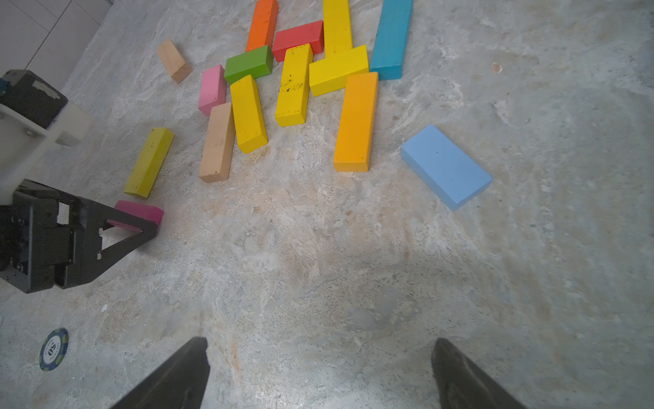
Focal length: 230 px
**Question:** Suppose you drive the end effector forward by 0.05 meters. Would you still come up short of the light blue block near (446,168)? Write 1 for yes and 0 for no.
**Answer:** 1

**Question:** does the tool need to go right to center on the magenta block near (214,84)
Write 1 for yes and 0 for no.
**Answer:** 0

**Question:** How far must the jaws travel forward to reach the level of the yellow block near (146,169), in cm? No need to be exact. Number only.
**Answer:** 22

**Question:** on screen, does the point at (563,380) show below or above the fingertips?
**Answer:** below

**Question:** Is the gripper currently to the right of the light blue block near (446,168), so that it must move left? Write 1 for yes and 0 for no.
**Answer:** 0

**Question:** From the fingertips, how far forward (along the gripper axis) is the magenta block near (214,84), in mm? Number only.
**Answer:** 274

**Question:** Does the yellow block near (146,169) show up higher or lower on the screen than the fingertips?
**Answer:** higher

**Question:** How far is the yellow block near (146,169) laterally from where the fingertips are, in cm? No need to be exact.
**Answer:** left: 22

